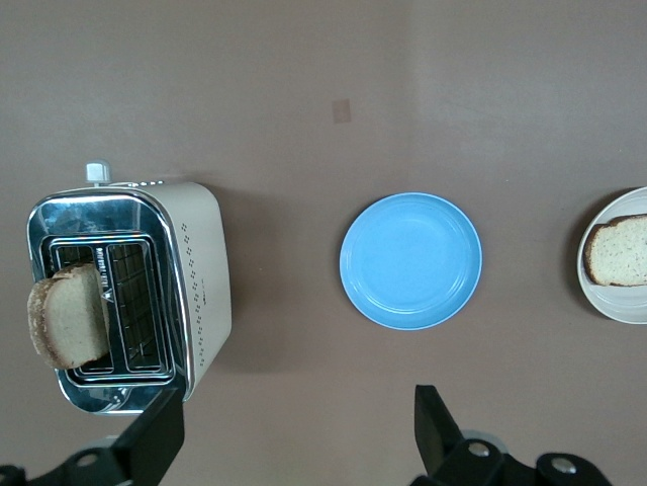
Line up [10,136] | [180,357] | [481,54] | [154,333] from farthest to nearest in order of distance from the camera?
1. [10,136]
2. [481,54]
3. [154,333]
4. [180,357]

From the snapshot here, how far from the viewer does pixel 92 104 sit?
535 mm

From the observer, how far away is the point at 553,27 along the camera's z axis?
0.50 m

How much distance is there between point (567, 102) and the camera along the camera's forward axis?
0.52m

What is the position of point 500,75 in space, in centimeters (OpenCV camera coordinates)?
(23.1, -22.7, 51.4)

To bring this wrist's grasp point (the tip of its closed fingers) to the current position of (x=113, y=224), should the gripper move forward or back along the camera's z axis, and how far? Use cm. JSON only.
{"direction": "forward", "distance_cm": 21.8}

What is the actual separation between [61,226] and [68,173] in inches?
8.56

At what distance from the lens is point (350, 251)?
21.75 inches

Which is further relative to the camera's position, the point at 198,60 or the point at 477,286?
the point at 477,286

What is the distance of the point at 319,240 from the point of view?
1.859ft

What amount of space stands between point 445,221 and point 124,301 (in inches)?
16.23

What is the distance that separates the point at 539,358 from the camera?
0.59m

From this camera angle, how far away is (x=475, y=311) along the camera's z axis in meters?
0.58

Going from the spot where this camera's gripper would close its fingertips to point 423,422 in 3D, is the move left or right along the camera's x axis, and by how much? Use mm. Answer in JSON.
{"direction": "right", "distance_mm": 44}

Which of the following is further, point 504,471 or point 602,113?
point 602,113

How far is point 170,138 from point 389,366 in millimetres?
463

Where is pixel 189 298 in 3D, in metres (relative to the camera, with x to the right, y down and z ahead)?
(-0.145, 0.054, 0.413)

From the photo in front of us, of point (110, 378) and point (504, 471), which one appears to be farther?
point (110, 378)

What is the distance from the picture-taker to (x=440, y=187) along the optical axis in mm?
547

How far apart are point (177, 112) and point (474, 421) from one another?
64.4cm

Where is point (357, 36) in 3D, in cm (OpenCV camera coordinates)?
(4.0, -27.5, 50.9)

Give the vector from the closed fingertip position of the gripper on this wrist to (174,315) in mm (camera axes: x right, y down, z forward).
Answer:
(-149, 9, 243)

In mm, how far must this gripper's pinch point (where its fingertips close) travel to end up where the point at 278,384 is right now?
481

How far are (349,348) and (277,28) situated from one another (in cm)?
46.1

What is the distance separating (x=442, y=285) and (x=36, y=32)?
65.0 cm

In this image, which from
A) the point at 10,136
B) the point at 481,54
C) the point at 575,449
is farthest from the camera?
the point at 575,449

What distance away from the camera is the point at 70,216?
1.256ft
